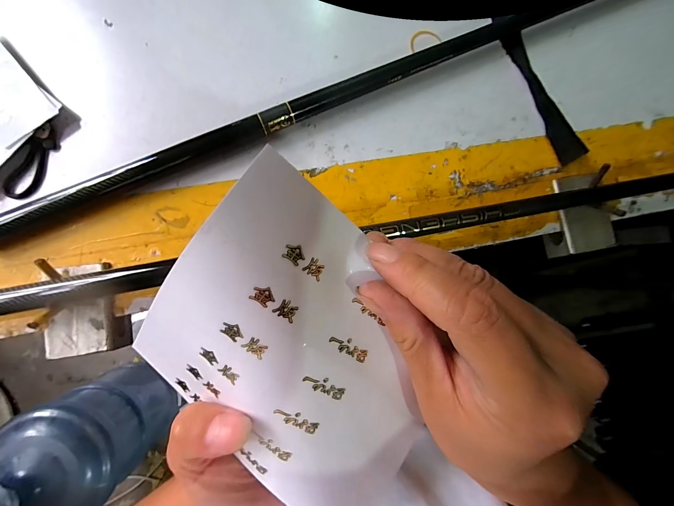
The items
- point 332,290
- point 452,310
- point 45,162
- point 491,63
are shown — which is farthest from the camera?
point 491,63

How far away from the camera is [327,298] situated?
0.12 metres

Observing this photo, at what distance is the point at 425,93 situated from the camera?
1.051ft

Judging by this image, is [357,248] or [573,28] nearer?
[357,248]

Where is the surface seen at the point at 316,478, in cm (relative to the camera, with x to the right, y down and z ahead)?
(-0.9, 10.6, 14.0)

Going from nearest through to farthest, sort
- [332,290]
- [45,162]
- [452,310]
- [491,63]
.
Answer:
[452,310], [332,290], [45,162], [491,63]

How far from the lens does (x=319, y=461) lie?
0.451ft

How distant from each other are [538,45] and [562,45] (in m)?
0.03

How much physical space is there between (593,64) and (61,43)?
578mm

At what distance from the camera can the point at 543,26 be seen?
0.34 meters

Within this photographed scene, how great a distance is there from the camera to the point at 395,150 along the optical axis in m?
0.32

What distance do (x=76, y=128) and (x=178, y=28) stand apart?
14.5 centimetres

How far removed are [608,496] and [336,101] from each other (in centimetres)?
38.9

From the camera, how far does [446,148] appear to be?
0.32 metres

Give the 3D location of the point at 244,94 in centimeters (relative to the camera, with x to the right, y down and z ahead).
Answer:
(-9.7, -16.6, 31.2)

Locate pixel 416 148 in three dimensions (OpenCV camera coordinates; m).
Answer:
(0.086, -0.113, 0.322)

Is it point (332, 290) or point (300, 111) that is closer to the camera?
point (332, 290)

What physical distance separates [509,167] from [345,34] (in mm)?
230

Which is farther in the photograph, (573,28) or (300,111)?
(573,28)

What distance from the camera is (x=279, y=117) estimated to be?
292mm

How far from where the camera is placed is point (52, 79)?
0.30 metres

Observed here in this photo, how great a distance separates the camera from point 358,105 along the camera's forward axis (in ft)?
1.04

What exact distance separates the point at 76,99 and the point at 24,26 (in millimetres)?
95
